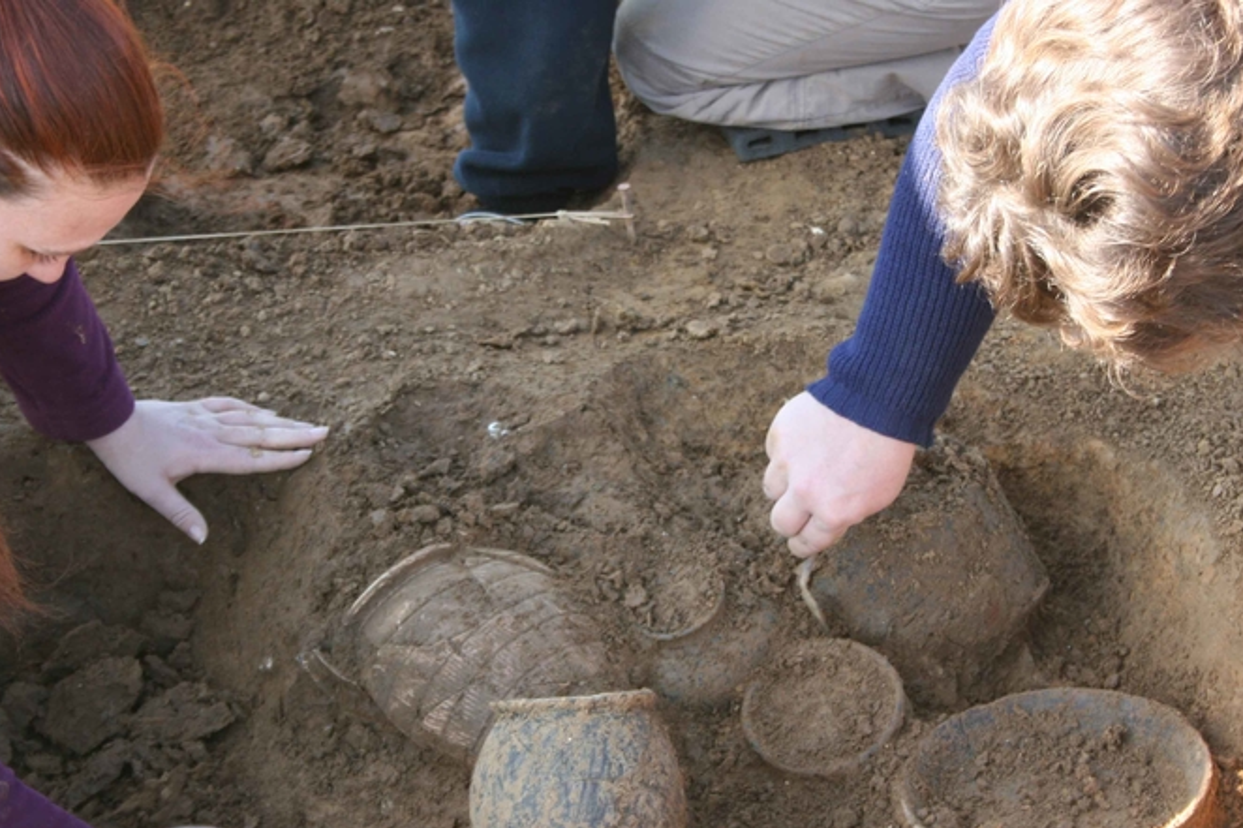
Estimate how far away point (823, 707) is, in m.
2.44
